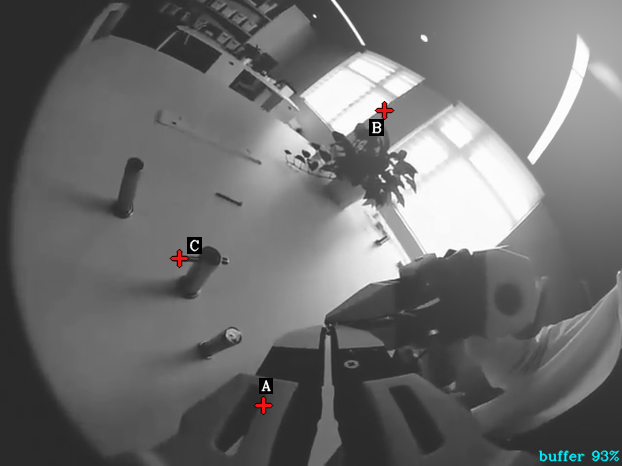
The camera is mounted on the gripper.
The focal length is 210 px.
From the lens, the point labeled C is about 126 mm away.
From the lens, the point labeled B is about 2569 mm away.
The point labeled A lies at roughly 46 mm from the camera.
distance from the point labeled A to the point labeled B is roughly 3319 mm
